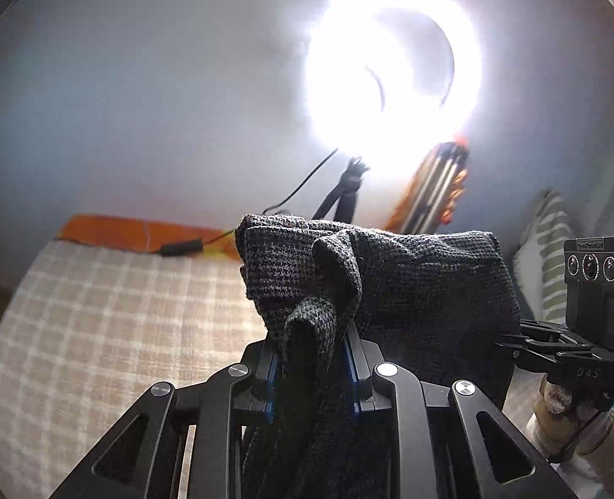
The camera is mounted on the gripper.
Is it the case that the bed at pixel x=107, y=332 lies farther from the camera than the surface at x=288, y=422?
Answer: Yep
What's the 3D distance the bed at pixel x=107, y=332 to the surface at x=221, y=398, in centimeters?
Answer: Straight line: 25.9 cm.
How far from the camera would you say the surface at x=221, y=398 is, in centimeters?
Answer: Roughly 6.4 cm.
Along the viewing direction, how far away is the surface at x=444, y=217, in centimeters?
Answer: About 45.7 cm from the camera.
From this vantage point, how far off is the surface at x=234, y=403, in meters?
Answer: Its depth is about 0.066 m.
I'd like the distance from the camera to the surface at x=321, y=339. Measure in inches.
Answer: I'd say 3.5 in.
